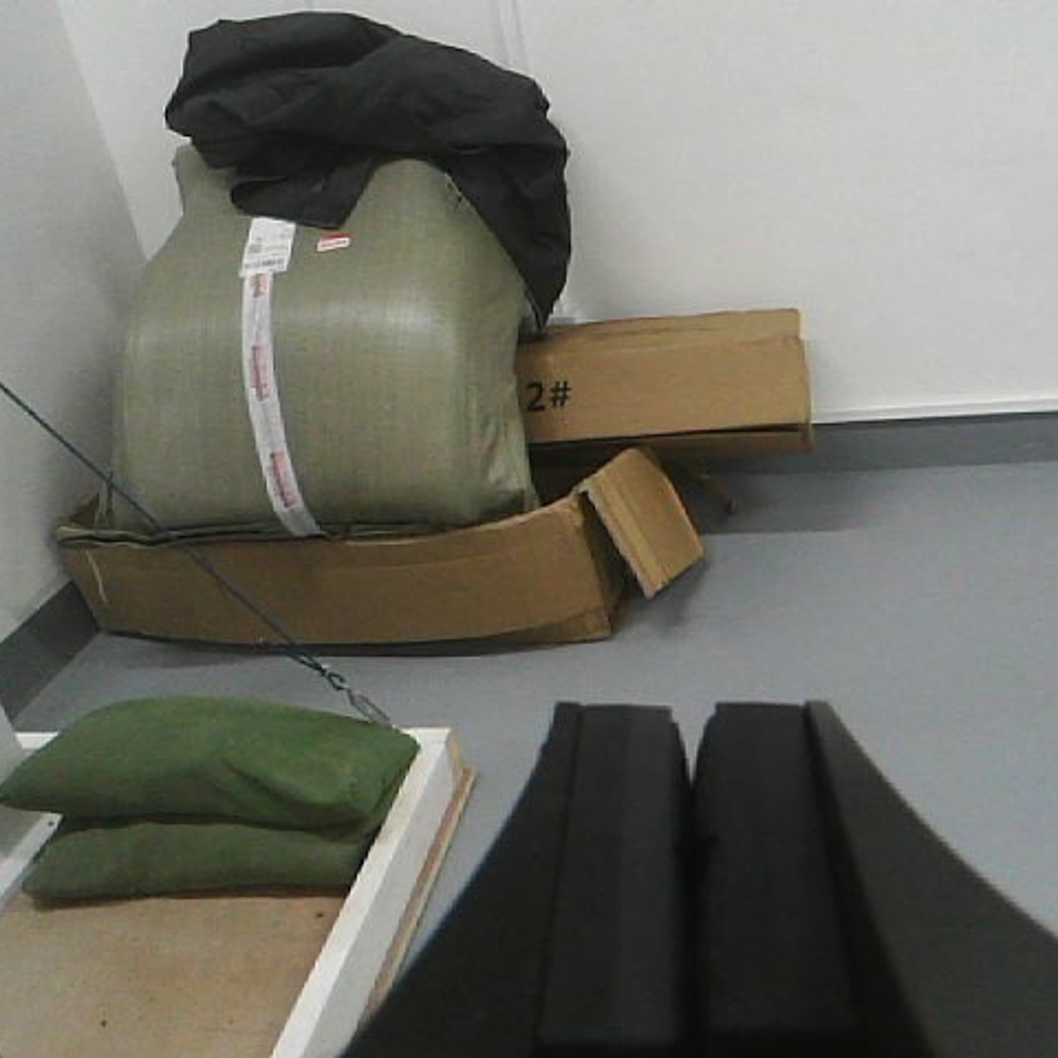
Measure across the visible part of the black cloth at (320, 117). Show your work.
Real span ≈ 61.9 cm
Endpoints: (184, 67), (570, 211)
Span in pixels = √((570 − 184)² + (211 − 67)²) = 412 px
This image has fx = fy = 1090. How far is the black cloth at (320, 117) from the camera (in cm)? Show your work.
Distance = focal length × real span ÷ span in pixels = 1090 × 61.9 ÷ 412 = 163.8 cm
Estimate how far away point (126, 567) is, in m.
1.71
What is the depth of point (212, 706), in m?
1.36
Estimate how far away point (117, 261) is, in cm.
204.1
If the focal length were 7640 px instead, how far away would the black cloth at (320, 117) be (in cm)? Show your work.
Distance = focal length × real span ÷ span in pixels = 7640 × 61.9 ÷ 412 = 1147.9 cm
